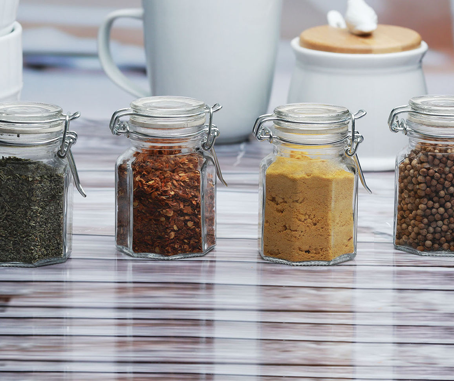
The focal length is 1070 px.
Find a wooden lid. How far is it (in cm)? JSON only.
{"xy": [360, 43], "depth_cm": 71.1}
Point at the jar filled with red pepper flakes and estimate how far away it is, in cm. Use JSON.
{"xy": [167, 178], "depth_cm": 55.8}
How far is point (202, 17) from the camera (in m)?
0.735
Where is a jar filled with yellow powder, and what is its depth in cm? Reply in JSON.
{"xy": [308, 185], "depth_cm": 55.2}
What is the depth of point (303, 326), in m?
0.508
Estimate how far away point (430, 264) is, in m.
0.571
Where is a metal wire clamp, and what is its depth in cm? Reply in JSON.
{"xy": [348, 149], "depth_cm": 57.0}
